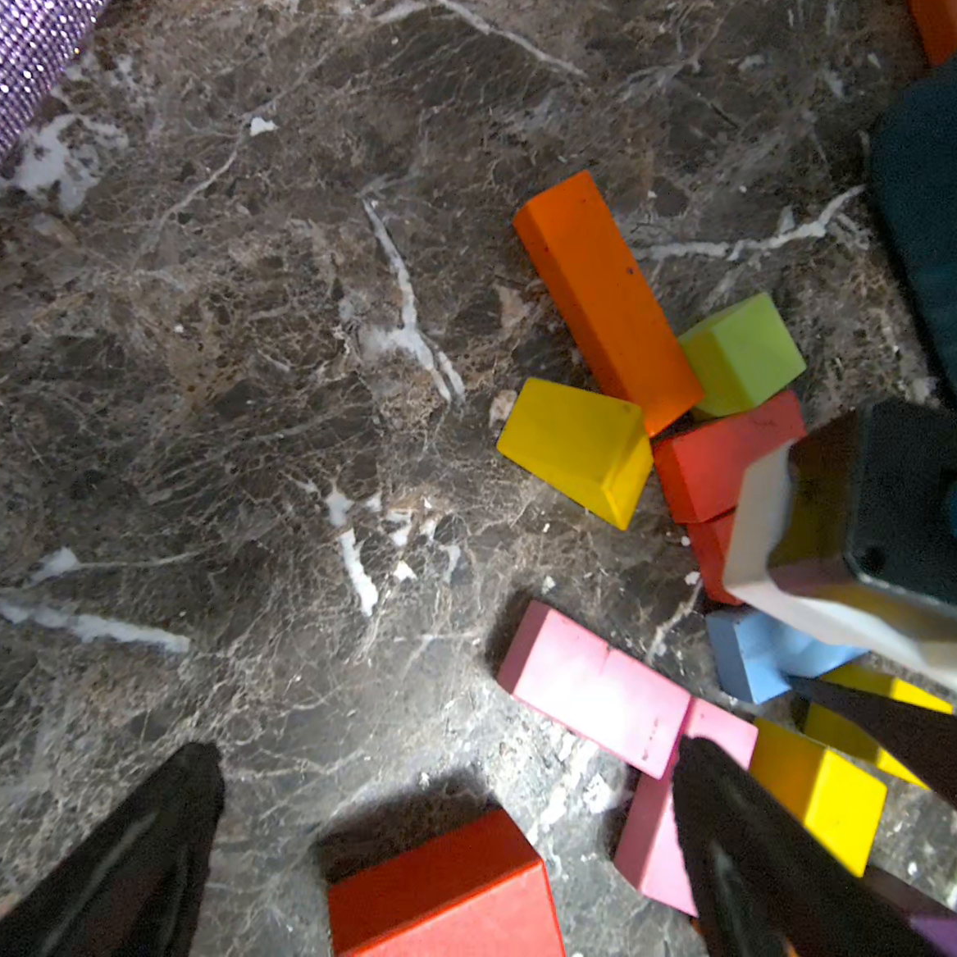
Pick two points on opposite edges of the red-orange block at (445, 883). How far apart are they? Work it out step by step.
True size: about 6.1 cm
Edge pixels: (336, 883), (549, 883)
Size in pixels = 549 - 336 = 213 px
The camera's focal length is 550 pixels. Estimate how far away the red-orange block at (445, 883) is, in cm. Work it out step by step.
Depth = focal length * true size / size in pixels = 550 * 6.1 / 213 = 15.8 cm
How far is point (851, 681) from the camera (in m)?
0.201
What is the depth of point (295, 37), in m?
0.188
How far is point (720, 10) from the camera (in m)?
0.240
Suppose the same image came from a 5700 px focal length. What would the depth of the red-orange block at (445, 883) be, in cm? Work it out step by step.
Depth = focal length * true size / size in pixels = 5700 * 6.1 / 213 = 163.2 cm
